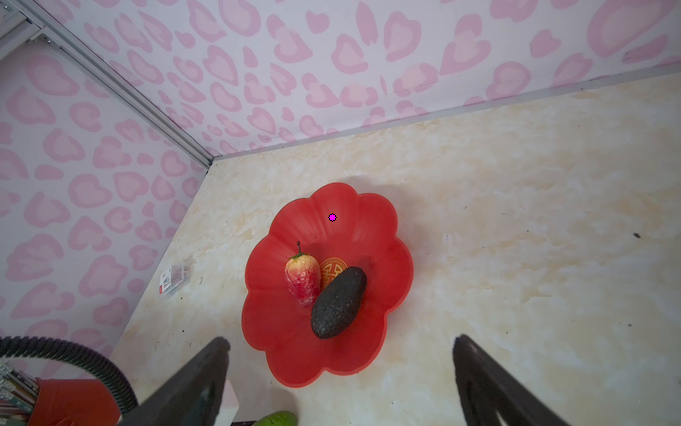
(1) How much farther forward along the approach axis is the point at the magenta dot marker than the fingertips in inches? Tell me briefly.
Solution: Close to 11.2 in.
